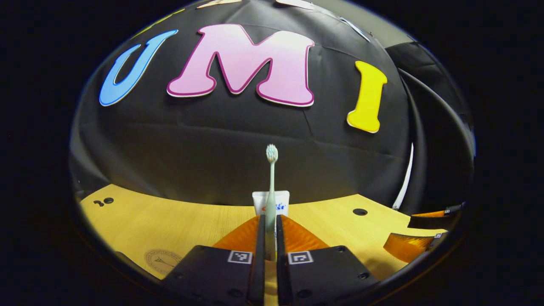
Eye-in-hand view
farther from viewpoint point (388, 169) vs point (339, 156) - Point (388, 169)
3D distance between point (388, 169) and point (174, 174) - 86.0 centimeters
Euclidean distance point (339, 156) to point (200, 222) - 45.2 centimeters
